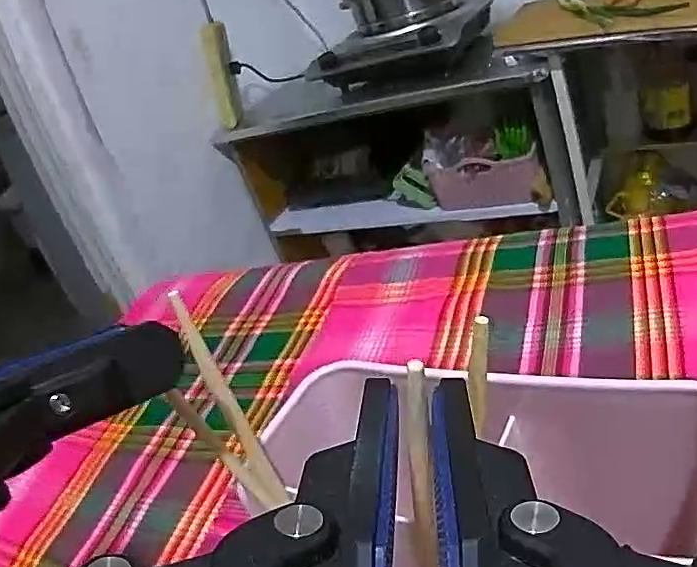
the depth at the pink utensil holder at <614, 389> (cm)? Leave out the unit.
16.6

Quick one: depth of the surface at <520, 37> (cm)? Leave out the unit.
96.3

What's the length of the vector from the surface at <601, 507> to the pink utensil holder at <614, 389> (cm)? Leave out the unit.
5.0

